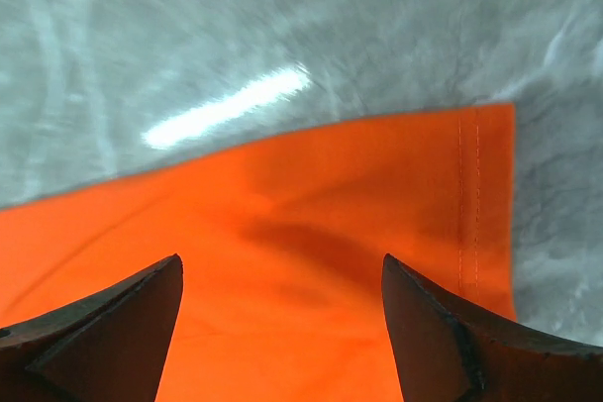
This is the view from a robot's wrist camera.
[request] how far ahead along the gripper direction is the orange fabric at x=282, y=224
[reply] About 3.5 cm.
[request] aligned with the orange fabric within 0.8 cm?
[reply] No.
